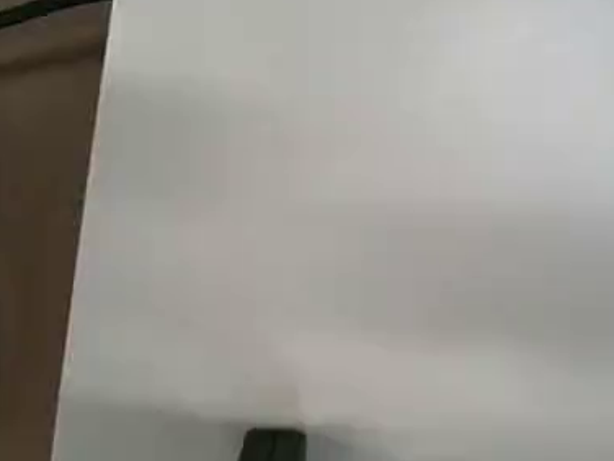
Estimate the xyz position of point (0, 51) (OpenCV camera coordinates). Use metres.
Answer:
(-0.160, -0.093, 0.335)

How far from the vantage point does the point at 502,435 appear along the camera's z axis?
0.500ft

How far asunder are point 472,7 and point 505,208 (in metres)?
0.044

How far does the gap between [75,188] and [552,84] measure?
27.5 cm

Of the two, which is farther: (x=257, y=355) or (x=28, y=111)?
(x=28, y=111)

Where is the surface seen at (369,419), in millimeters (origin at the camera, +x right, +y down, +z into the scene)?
(15, 45, 151)

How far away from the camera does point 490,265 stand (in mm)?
145

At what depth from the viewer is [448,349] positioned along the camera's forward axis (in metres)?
0.148

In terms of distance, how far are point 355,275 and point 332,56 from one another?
0.048 metres

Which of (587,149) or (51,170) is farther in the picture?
(51,170)

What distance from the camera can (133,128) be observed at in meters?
0.139

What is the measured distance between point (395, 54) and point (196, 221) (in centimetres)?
5.6

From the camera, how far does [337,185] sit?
0.141m

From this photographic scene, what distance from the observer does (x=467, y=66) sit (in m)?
0.137

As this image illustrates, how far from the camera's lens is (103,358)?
147mm

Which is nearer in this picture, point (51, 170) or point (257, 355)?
point (257, 355)

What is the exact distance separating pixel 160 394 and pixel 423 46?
0.324 ft

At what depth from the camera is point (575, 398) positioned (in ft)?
0.496

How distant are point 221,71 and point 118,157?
29mm

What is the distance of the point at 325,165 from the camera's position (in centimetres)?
14.0

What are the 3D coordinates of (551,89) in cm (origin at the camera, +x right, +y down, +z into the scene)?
(5.3, -3.1, 13.8)
